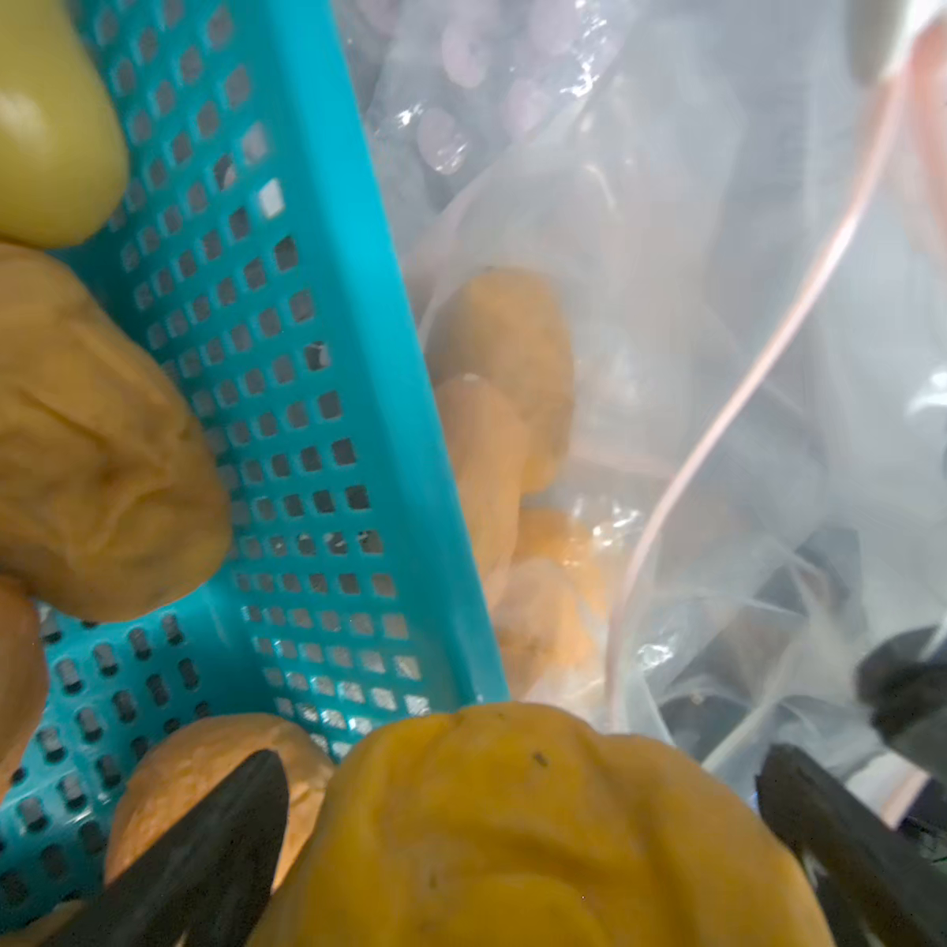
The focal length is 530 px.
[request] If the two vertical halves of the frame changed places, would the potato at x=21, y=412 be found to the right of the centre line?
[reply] Yes.
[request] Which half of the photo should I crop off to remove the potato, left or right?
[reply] Left.
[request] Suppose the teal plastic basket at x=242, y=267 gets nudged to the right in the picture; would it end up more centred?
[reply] Yes.
